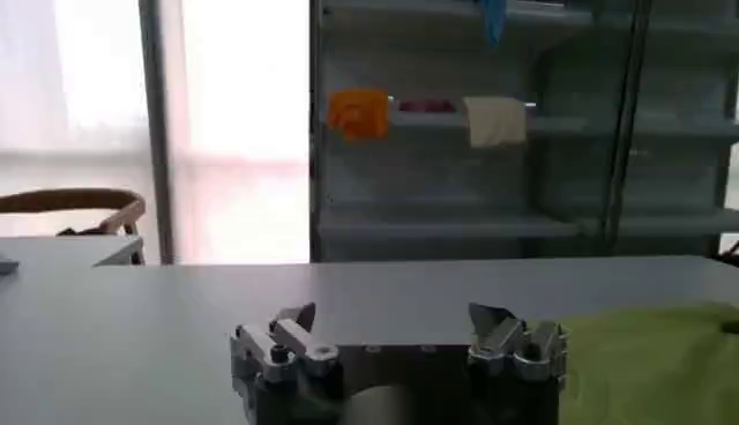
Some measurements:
[INFO] camera depth of point x=283, y=157: 1.75 metres
[INFO] camera depth of point x=352, y=194: 1.62 metres
[INFO] camera depth of point x=713, y=238: 1.58 metres
